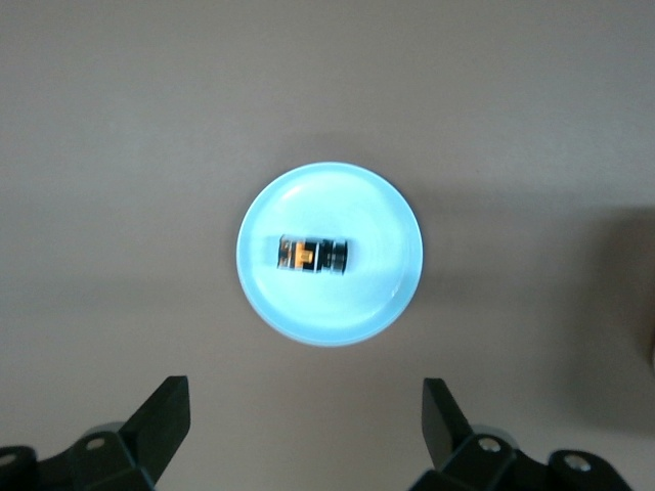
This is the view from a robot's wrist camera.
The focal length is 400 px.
Q: In the gripper's own coordinates, how far up or down is the orange switch at x=314, y=255 from its approach axis? Reply in plain English.
A: From the hand camera's perspective, the orange switch at x=314, y=255 is offset from the gripper centerline by 3.8 cm up.
Q: How far must I push the gripper forward so the fingertips line up with the orange switch at x=314, y=255? Reply in plain English.
A: Ignoring sideways offset, the orange switch at x=314, y=255 is ahead of the fingertips along the gripper's pointing direction by 22.1 cm.
